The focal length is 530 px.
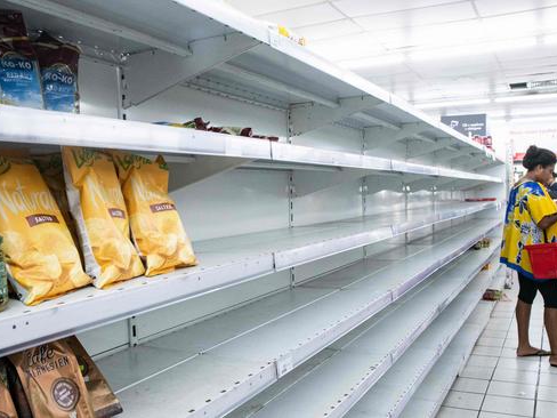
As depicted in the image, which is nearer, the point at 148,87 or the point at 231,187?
the point at 148,87

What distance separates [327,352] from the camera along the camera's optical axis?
9.14 ft

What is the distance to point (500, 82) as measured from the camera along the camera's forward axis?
1035 centimetres

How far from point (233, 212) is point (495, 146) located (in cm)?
698

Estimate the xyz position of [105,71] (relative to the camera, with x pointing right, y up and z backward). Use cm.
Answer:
(-53, 43, -161)

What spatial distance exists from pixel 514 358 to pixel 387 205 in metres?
1.70

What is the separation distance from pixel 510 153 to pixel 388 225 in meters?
7.13

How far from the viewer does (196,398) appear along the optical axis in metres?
1.35

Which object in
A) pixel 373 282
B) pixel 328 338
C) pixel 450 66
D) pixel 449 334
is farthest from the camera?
pixel 450 66

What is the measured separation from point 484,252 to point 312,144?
4.07 metres

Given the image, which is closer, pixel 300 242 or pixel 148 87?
pixel 148 87

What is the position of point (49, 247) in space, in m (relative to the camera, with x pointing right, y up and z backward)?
(-0.44, -0.07, -0.99)

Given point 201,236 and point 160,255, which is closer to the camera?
point 160,255

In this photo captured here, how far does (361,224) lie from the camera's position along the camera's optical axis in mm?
3194

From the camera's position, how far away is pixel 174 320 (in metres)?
1.98

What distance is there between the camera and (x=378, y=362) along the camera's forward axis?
2.48m

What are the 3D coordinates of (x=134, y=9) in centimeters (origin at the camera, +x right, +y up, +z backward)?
(-36, 50, -131)

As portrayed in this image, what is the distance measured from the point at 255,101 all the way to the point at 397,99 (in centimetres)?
87

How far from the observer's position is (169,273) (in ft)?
4.05

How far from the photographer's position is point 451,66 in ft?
29.2

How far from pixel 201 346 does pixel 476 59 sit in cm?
804

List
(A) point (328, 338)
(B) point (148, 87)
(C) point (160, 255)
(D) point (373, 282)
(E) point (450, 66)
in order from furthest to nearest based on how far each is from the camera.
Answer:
(E) point (450, 66), (D) point (373, 282), (A) point (328, 338), (B) point (148, 87), (C) point (160, 255)

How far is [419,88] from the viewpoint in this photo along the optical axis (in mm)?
10593
